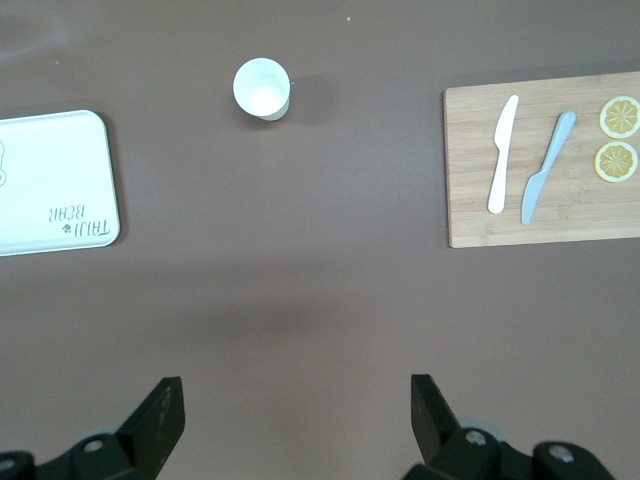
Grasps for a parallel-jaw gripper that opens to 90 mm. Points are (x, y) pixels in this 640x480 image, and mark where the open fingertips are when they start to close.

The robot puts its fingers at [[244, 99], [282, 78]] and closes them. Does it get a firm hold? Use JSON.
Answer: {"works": false, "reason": "too_narrow"}

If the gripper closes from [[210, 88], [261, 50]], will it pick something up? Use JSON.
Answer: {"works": false, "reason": "slips"}

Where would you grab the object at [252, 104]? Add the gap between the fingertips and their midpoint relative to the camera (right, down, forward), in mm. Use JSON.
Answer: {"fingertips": [[243, 115], [291, 75]], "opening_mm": 90, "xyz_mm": [-81, -214, 566]}

